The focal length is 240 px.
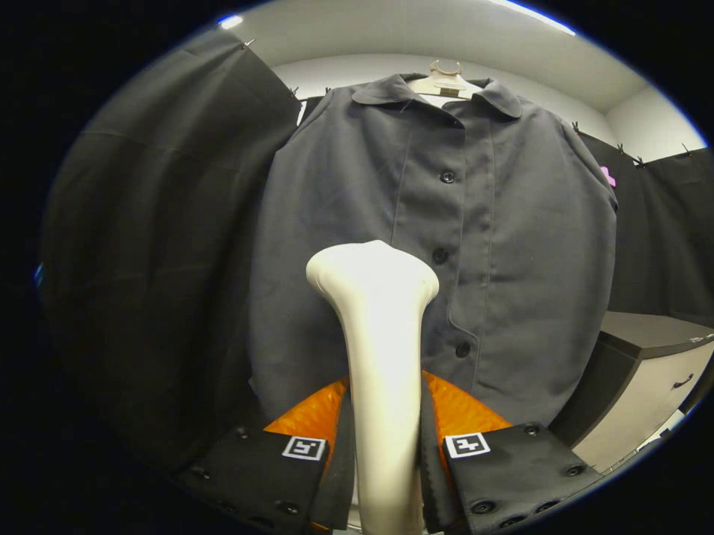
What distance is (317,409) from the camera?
0.316ft

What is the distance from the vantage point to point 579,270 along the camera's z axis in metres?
0.188

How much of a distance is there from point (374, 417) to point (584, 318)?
0.254 m

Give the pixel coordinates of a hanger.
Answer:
(445, 80)

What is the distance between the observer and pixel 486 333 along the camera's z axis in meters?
0.211

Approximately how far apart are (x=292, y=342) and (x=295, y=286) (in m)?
0.067

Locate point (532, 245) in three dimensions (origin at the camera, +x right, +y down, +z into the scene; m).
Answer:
(0.184, -0.029, 0.210)

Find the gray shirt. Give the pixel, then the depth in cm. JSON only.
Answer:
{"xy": [501, 245], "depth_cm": 21.7}

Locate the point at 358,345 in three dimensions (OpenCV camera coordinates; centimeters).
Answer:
(0.0, 4.7, 12.1)

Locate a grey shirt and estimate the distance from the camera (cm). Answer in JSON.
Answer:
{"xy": [427, 245], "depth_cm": 23.5}

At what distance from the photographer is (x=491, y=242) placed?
22.0 centimetres

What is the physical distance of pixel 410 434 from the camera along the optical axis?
83 mm

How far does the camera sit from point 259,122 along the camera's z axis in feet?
2.645

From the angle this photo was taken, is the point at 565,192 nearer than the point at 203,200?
Yes

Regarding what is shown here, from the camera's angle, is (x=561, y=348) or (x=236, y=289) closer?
(x=561, y=348)

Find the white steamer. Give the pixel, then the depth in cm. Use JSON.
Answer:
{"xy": [382, 357], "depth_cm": 11.3}

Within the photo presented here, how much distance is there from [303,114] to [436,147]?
1317 mm

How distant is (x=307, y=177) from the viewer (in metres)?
0.256

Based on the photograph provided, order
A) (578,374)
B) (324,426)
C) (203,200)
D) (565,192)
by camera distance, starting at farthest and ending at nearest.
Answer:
(203,200), (565,192), (578,374), (324,426)

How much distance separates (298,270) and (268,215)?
0.246 feet

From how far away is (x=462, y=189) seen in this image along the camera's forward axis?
23.0cm
